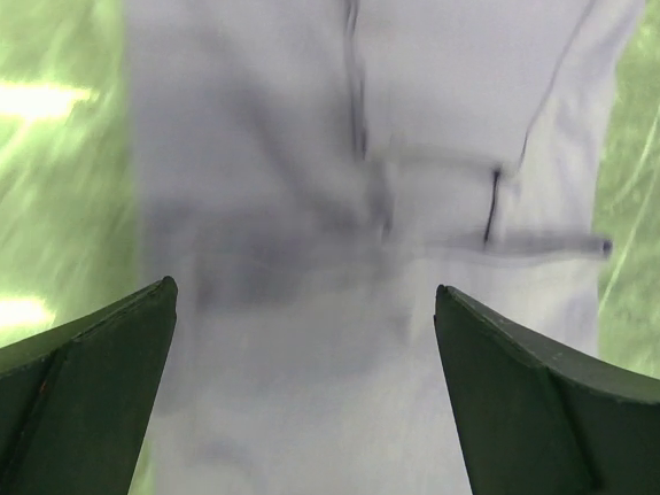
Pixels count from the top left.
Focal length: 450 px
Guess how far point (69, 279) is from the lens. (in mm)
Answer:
171
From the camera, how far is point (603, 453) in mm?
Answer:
61
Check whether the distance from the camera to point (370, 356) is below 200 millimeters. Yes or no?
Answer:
no
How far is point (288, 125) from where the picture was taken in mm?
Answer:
192
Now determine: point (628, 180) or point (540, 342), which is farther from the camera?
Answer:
point (628, 180)
